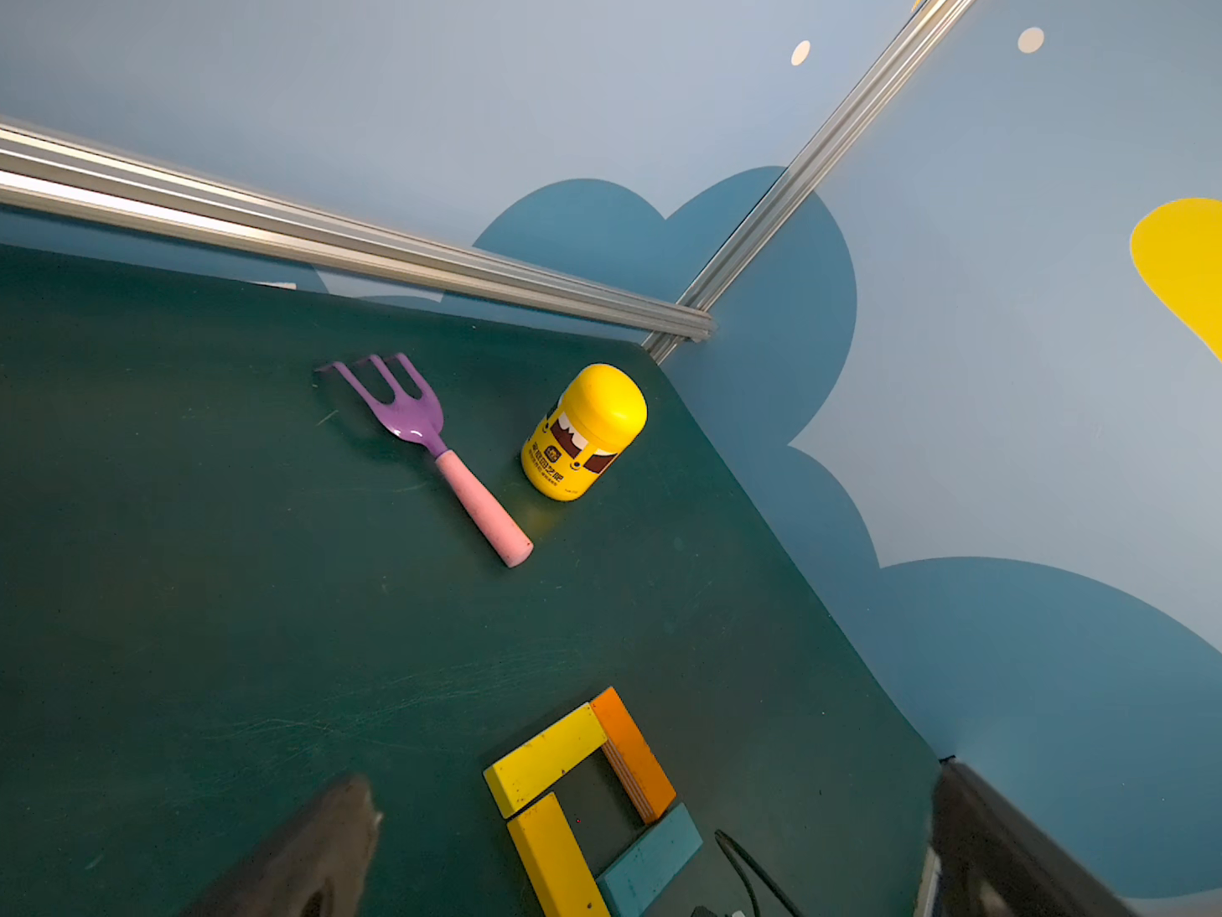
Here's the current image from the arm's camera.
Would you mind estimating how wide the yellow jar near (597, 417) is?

Approximately 6.4 cm

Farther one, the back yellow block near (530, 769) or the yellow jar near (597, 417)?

The yellow jar

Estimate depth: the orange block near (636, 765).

Approximately 39.4 cm

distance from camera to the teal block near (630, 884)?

Approximately 34.7 cm

